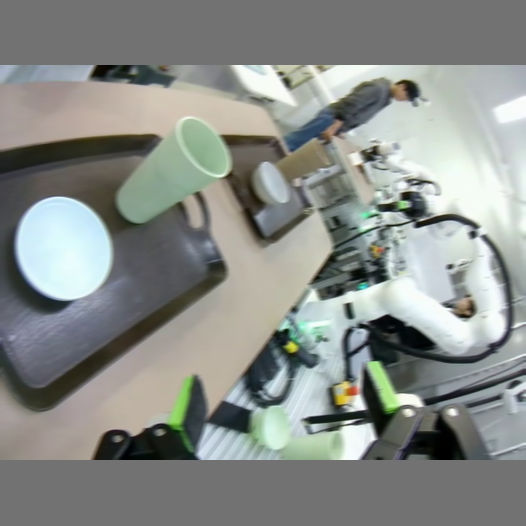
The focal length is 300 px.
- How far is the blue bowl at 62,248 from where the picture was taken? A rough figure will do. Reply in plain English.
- The camera is separated from the blue bowl at 62,248 by 305 millimetres.
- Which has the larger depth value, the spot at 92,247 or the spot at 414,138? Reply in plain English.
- As for the spot at 92,247 and the spot at 414,138, the farther away is the spot at 414,138.
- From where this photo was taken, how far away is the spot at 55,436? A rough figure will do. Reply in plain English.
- From where the picture was taken, the spot at 55,436 is about 239 millimetres away.
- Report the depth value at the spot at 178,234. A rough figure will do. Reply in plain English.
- Relative to the camera, the spot at 178,234 sits at a depth of 543 millimetres.
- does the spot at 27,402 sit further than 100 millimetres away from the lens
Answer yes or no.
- yes
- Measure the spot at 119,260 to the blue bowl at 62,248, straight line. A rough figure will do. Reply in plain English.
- The segment joining the spot at 119,260 and the blue bowl at 62,248 has a length of 104 millimetres.
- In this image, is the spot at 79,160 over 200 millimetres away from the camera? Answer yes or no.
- yes
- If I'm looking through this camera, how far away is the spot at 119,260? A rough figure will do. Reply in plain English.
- From where the picture was taken, the spot at 119,260 is about 402 millimetres away.
